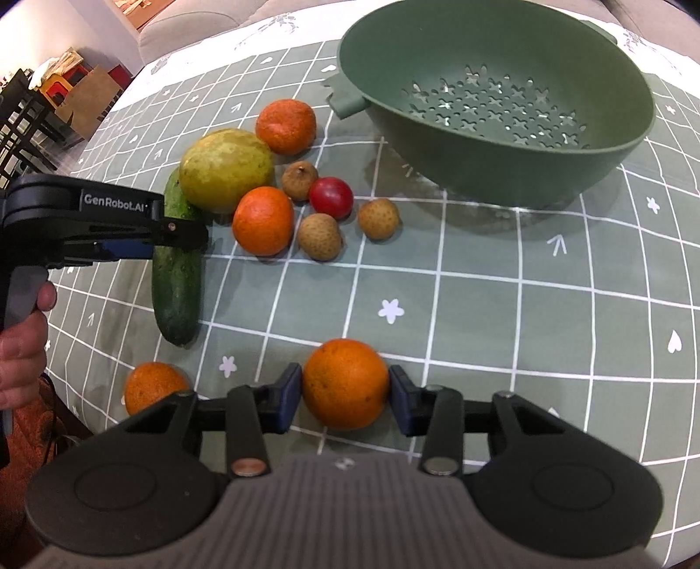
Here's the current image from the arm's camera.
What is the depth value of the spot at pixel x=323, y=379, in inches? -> Close to 5.6 in.
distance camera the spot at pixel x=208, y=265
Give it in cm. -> Roughly 23.0 cm.
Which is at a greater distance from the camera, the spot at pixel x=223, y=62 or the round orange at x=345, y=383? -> The spot at pixel x=223, y=62 is further.
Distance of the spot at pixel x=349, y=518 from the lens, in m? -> Roughly 0.043 m.
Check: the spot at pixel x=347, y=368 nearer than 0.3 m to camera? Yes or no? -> Yes
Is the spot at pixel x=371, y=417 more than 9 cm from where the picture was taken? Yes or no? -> Yes
